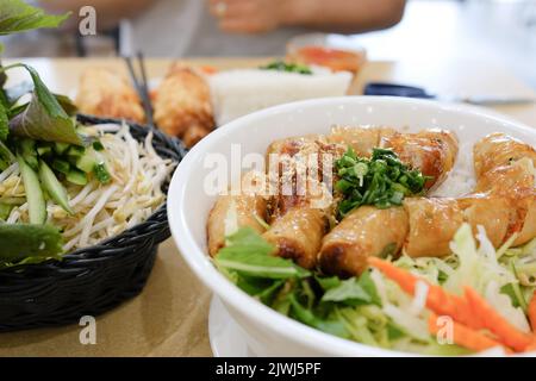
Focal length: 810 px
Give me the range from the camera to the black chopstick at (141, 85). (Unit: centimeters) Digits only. 87.6
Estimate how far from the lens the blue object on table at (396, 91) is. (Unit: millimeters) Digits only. 830
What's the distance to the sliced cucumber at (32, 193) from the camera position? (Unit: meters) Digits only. 0.550
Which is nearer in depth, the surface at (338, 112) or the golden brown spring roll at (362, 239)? golden brown spring roll at (362, 239)
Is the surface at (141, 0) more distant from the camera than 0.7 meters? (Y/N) Y
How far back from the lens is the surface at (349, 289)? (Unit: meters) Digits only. 0.469
